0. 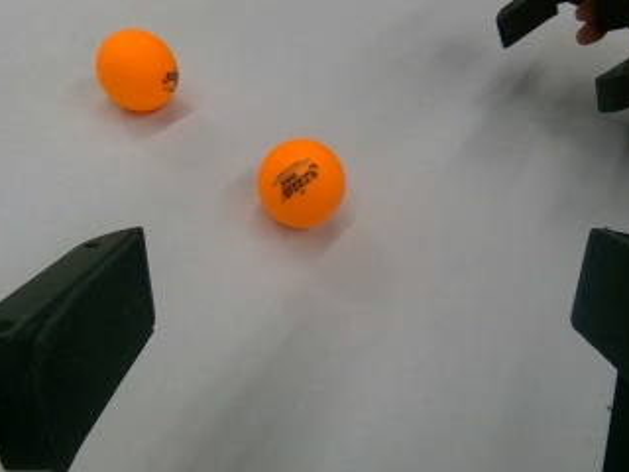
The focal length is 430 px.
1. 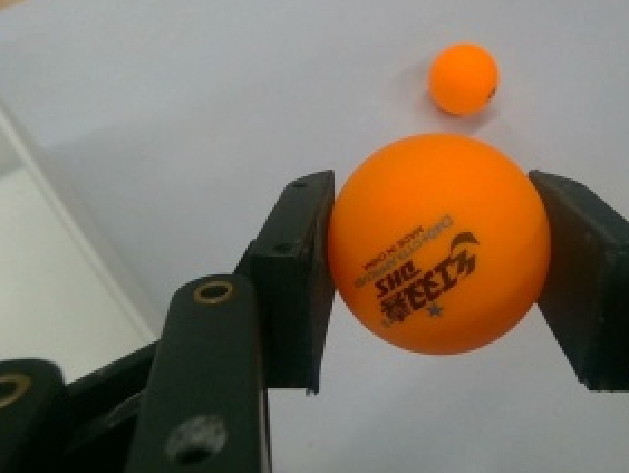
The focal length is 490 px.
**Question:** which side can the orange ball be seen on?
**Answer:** right

